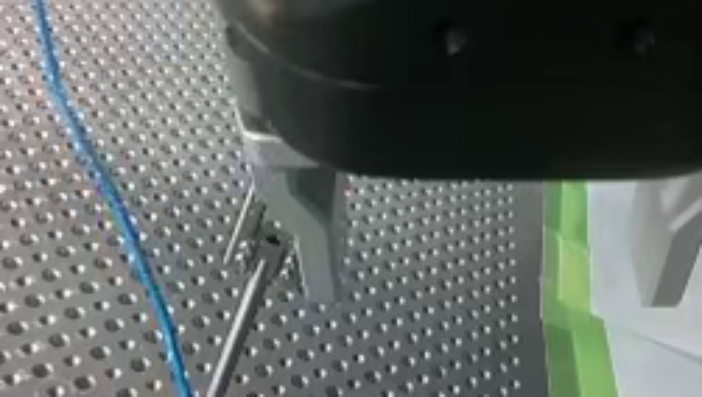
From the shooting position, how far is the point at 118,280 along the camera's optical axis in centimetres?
47.6

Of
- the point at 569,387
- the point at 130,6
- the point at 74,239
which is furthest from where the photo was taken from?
the point at 130,6

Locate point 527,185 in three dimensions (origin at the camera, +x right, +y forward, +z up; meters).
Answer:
(0.147, 0.699, 0.011)

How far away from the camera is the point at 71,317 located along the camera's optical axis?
1.480 feet

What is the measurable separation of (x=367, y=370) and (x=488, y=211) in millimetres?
213

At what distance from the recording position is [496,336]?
53.8 cm

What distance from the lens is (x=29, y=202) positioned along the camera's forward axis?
1.648ft

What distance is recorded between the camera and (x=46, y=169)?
0.526 m

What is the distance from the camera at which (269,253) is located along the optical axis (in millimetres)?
350

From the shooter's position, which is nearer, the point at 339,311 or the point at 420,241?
the point at 339,311

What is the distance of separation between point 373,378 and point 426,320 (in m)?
0.064

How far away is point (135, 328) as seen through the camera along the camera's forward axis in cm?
45.2

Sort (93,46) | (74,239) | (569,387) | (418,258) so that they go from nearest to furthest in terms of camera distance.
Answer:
1. (74,239)
2. (569,387)
3. (418,258)
4. (93,46)

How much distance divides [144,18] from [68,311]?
31.9 cm

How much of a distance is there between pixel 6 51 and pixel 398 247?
294 mm

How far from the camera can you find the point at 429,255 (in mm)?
582

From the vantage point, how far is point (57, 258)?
1.553 ft

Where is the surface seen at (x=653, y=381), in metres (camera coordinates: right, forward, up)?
(0.205, 0.558, -0.124)

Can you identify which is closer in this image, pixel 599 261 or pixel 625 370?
pixel 625 370

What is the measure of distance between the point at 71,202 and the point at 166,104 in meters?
0.131

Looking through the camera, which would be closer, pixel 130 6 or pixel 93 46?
pixel 93 46

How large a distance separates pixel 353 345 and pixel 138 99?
244mm

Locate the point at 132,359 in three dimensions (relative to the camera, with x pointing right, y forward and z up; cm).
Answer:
(-10.9, 43.7, -8.1)
